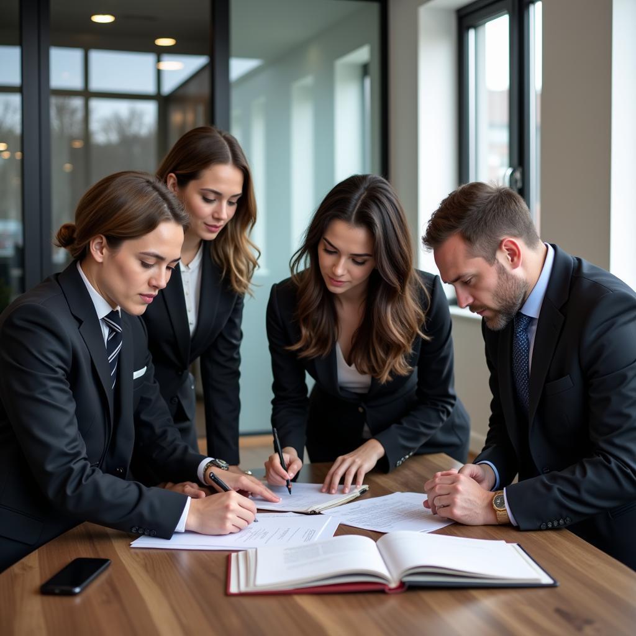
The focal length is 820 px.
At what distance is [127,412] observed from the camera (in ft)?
6.21

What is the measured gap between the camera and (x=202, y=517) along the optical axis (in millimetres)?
1688

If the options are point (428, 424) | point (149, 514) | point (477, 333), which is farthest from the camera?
point (477, 333)

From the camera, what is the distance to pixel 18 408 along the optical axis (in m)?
1.63

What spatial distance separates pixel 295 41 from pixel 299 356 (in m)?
3.44

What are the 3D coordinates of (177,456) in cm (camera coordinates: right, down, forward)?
(-36, 35, 210)

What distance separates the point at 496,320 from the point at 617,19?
2.14 m

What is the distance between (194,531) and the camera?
5.57 ft

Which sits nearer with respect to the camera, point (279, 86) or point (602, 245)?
point (602, 245)

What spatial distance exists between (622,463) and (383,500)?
1.80 feet

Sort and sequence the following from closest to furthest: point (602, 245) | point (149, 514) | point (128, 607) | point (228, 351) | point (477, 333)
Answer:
1. point (128, 607)
2. point (149, 514)
3. point (228, 351)
4. point (602, 245)
5. point (477, 333)

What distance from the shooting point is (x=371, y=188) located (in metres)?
2.29

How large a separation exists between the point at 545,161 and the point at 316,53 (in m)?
2.01

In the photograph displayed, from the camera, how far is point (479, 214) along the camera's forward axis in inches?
75.7

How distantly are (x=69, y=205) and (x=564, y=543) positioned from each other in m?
4.14

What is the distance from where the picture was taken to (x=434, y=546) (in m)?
1.49

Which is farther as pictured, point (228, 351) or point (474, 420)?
point (474, 420)

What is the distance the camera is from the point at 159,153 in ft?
17.7

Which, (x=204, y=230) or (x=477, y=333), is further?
(x=477, y=333)

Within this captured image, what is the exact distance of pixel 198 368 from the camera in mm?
5625

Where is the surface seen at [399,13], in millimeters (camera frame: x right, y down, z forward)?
(537, -1998, 5410)

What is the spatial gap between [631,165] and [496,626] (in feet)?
9.16

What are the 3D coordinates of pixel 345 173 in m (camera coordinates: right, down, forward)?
(0.18, -0.97, 5.53)
